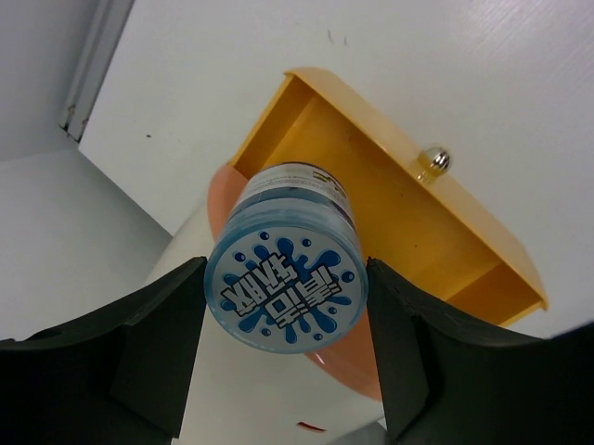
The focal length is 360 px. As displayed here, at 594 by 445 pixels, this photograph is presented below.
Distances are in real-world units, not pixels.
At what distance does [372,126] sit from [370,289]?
5.46 inches

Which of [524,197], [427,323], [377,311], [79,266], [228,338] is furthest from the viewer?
[79,266]

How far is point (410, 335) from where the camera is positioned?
0.087 metres

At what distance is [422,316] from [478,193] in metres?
0.332

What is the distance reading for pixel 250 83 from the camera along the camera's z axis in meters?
0.415

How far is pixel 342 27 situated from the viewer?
0.362 meters

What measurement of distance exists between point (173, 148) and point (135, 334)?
1.438 ft

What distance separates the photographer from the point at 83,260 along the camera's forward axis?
53.1 cm

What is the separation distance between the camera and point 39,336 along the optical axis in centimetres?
7.3

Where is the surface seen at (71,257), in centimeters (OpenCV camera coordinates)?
(-33.2, 5.0, 52.1)

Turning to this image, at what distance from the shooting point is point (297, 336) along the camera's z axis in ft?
0.480

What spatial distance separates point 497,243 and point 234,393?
19.8cm

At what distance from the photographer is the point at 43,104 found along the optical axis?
52.2 centimetres

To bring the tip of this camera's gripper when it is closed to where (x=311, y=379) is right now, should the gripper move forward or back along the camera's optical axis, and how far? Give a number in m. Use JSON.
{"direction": "forward", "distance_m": 0.059}

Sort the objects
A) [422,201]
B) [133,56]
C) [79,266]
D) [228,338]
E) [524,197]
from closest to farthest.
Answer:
[228,338]
[422,201]
[524,197]
[133,56]
[79,266]

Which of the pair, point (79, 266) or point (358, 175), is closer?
point (358, 175)

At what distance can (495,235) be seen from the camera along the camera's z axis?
0.795ft

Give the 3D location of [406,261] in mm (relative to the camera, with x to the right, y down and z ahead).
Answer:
(95, 35, 323)

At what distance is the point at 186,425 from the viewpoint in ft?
0.900

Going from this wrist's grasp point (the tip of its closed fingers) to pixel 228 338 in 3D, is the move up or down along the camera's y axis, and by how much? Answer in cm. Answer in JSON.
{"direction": "down", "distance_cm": 5.2}

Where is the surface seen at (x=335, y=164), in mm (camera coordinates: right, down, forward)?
(30, -50, 312)

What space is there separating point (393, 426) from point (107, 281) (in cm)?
52.9

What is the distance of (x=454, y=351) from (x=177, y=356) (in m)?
0.082

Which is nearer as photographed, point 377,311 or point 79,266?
point 377,311

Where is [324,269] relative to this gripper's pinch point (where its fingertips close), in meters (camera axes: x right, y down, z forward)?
(0.015, -0.002, -0.017)

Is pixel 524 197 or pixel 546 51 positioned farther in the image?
pixel 524 197

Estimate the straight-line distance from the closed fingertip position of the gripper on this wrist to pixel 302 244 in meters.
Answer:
0.025
